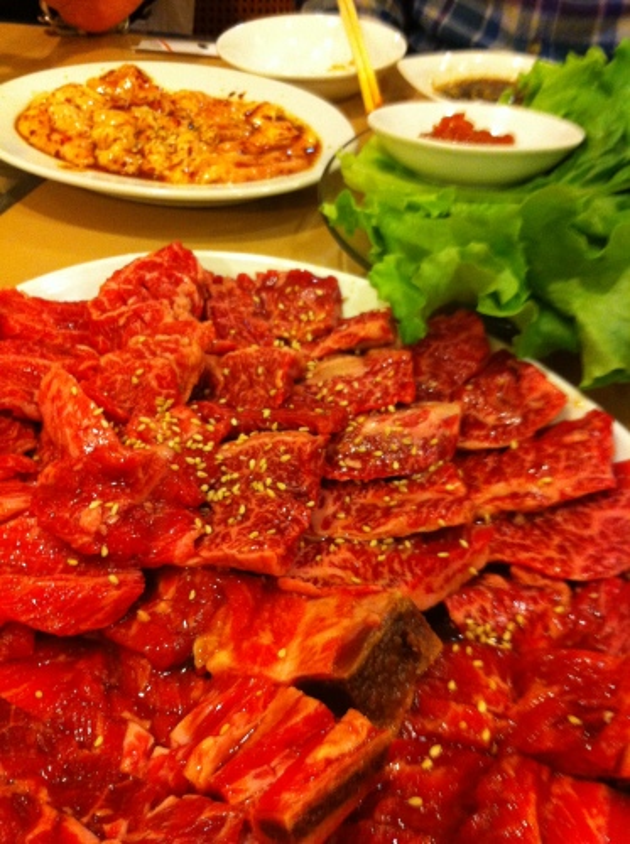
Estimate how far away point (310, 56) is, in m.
0.65
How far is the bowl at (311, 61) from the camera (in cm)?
67.2
